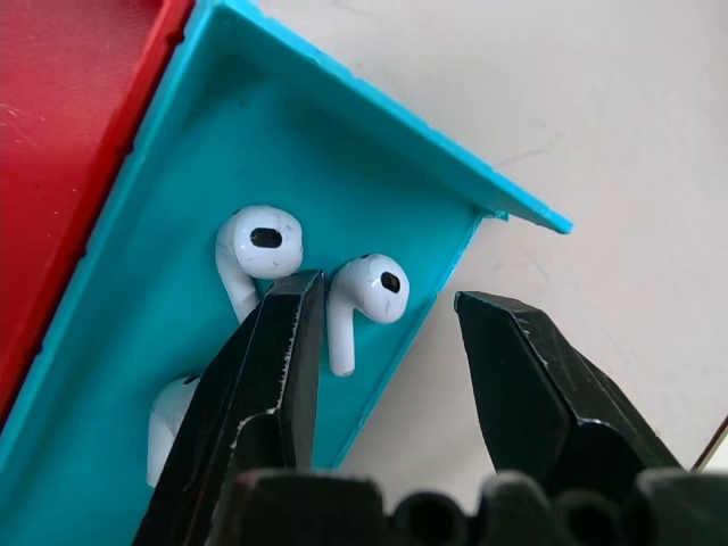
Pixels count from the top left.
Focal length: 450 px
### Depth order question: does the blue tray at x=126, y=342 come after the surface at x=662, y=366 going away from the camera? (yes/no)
no

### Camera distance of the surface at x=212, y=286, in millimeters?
approximately 98 mm

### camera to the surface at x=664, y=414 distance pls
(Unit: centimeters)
approximately 16 cm

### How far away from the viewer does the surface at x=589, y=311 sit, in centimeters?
approximately 14 cm

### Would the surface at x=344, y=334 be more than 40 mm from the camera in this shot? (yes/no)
yes

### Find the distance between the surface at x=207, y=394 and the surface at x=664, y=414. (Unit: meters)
approximately 0.16 m

